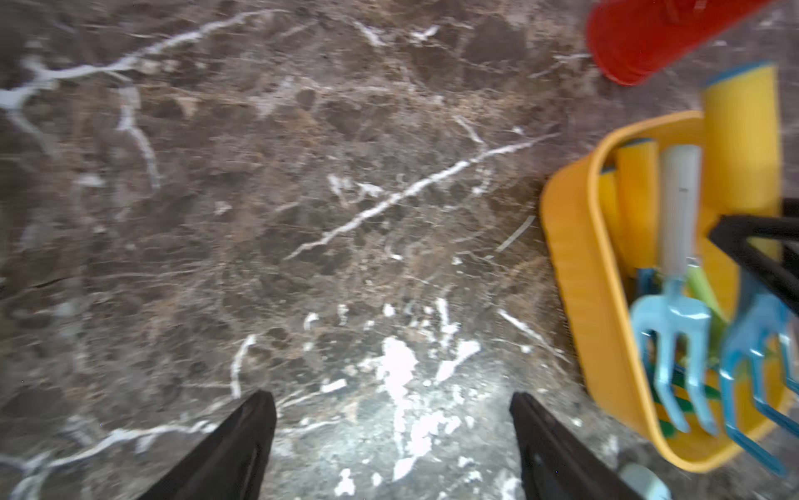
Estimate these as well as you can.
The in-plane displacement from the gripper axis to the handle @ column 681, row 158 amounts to 23.8 cm to the right and 4.6 cm up.
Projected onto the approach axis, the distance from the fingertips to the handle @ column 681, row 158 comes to 17.3 cm.
